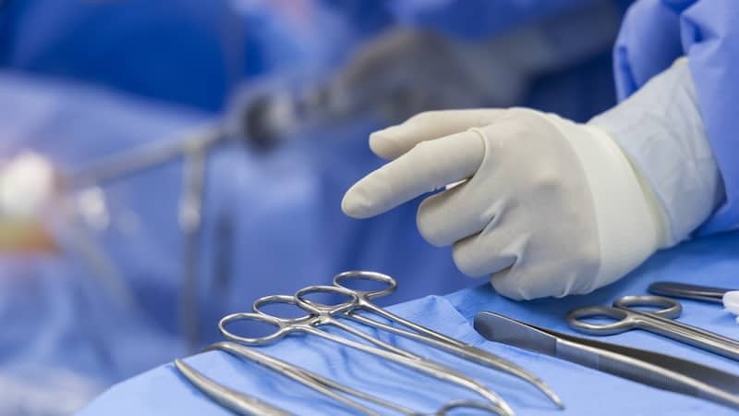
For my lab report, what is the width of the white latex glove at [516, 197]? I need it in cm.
Approximately 10.1 cm.
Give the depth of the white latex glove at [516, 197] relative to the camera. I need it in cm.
74.6 cm, roughly.
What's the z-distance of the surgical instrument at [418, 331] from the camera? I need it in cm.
It's roughly 71.6 cm from the lens.
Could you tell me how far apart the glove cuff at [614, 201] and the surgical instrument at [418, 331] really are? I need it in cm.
I get 15.2 cm.
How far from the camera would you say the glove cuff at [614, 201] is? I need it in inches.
Roughly 30.8 in.
